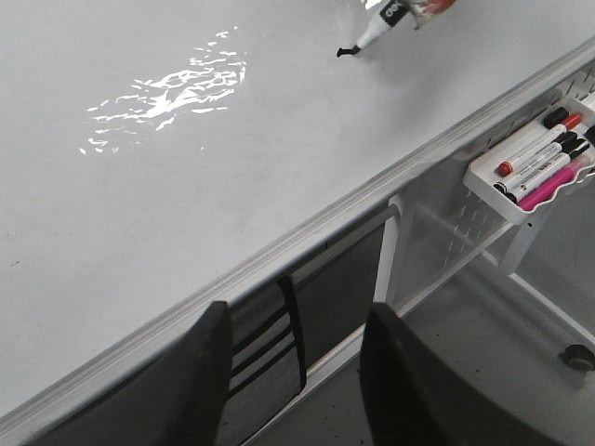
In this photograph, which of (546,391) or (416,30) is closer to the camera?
(416,30)

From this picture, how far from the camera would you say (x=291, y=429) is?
997mm

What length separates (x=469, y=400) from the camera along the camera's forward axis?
0.242 feet

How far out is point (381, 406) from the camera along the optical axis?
0.095 m

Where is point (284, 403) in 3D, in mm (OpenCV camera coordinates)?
(-18, 259, 600)

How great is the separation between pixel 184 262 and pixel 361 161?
13.8cm

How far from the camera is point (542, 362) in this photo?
106.5cm

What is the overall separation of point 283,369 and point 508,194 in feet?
1.019

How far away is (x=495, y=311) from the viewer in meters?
1.149

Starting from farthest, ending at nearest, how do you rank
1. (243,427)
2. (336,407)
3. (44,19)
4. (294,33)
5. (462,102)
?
(336,407), (243,427), (462,102), (294,33), (44,19)

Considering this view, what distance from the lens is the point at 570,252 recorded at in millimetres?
1241

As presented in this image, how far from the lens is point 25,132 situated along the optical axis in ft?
0.744

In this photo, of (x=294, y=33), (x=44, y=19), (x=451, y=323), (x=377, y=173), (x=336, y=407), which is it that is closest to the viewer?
(x=44, y=19)

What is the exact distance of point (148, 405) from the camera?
0.069 metres

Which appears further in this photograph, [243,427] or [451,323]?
[451,323]

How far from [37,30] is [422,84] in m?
0.245

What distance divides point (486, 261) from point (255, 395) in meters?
0.850

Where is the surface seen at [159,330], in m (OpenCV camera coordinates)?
(-0.081, 0.073, 0.268)

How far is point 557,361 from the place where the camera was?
3.494 ft

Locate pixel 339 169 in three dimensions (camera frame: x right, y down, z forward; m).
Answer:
(0.029, -0.024, 0.314)

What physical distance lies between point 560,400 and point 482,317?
0.760 ft

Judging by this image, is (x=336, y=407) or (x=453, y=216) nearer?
(x=453, y=216)

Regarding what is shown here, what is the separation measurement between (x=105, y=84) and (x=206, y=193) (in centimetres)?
7.9
